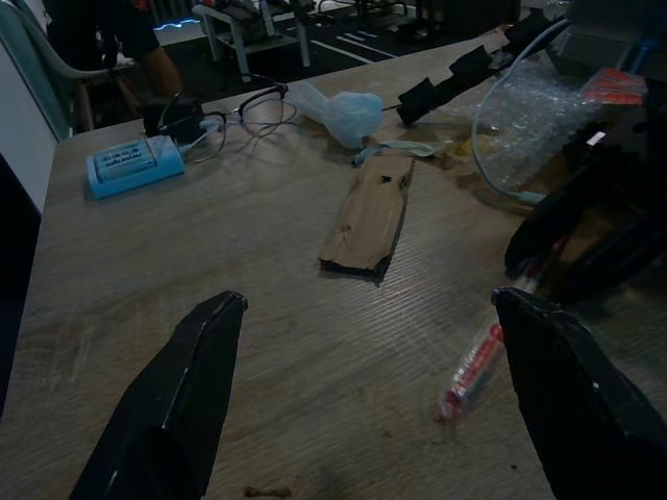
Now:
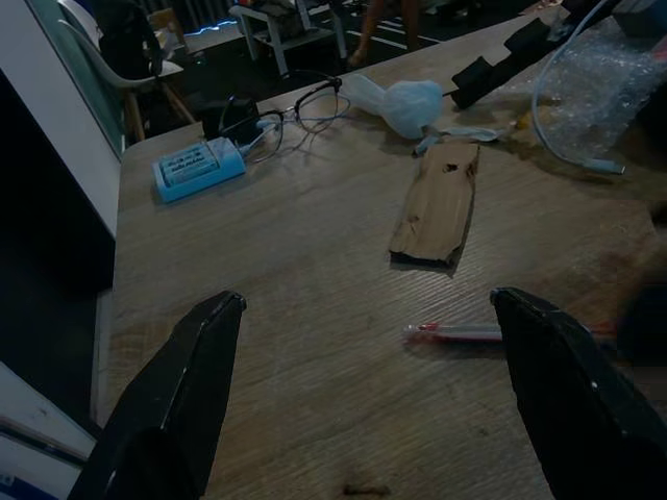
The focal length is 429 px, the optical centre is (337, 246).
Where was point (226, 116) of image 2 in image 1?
[167, 113]
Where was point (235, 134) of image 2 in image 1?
[175, 133]
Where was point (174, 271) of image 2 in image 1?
[98, 269]
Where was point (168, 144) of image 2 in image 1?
[107, 138]
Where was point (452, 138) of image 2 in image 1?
[391, 150]
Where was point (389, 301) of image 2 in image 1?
[312, 305]
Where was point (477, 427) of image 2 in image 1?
[382, 429]
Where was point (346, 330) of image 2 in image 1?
[266, 333]
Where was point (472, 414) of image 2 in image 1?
[379, 416]
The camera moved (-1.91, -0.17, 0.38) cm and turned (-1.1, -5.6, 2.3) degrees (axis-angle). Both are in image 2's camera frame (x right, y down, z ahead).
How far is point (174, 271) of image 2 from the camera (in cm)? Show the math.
Match in image 1: (98, 269)
Lens distortion: small
Corrected for the turn = (98, 269) rotated by (1.1, 5.6, -2.3) degrees = (151, 268)
Shift in x = 151 − 174 = -23 px
Pixels from centre = 151 − 337 = -186 px
Depth = (focal length × move right − pixels from centre × move ahead) / shift = (429 × (-1.91) − (-186) × 0.38) / (-23) = (-819.39 − (-70.68)) / (-23) = -748.71 / (-23) = 32.6 cm
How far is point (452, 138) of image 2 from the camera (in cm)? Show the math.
Match in image 1: (391, 150)
Lens distortion: small
Corrected for the turn = (391, 150) rotated by (1.1, 5.6, -2.3) degrees = (430, 137)
Shift in x = 430 − 452 = -22 px
Pixels from centre = 430 − 337 = 93 px
Depth = (focal length × move right − pixels from centre × move ahead) / shift = (429 × (-1.91) − 93 × 0.38) / (-22) = (-819.39 − 35.34) / (-22) = -854.73 / (-22) = 38.9 cm
